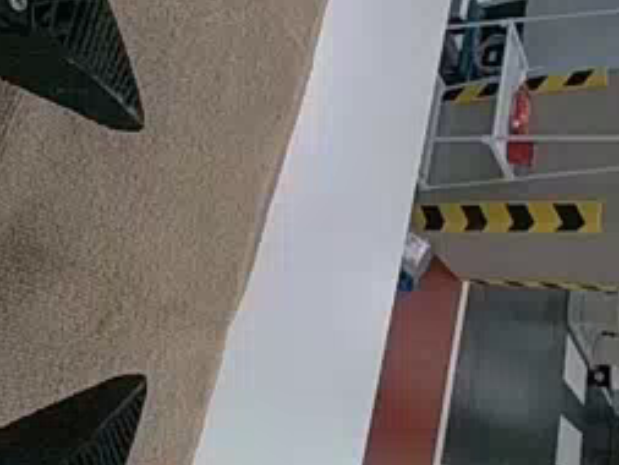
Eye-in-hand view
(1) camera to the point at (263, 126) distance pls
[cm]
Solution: About 33.9 cm
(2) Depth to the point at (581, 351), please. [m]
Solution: About 6.896 m
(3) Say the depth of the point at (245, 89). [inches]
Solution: About 12.9 in
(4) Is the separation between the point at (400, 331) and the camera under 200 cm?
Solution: No
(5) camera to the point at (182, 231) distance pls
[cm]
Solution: About 29.0 cm
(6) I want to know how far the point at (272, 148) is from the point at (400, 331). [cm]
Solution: About 224.0 cm
